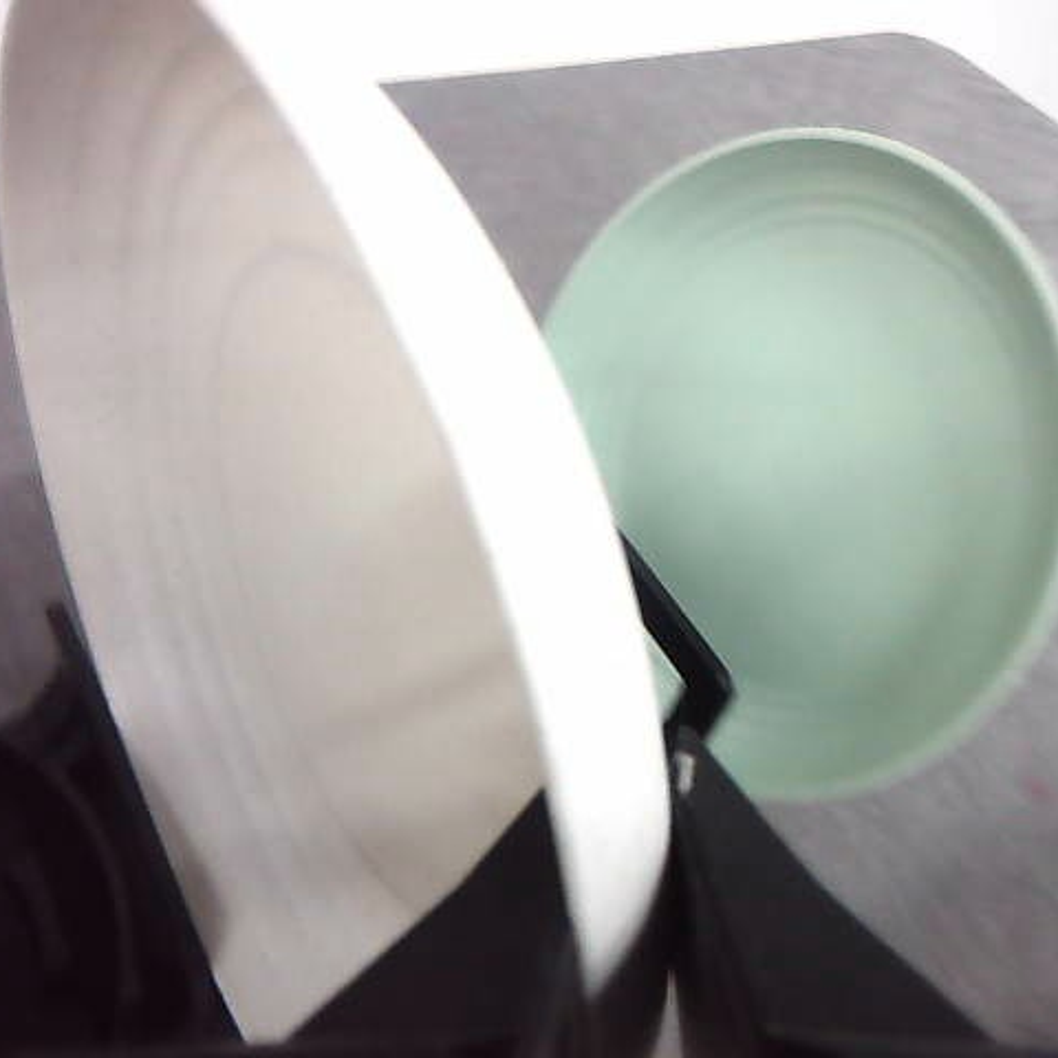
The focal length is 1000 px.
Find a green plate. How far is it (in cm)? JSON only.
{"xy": [812, 340], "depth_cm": 32.3}
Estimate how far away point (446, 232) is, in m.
0.085
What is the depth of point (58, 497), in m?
0.235
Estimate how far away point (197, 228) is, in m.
0.165
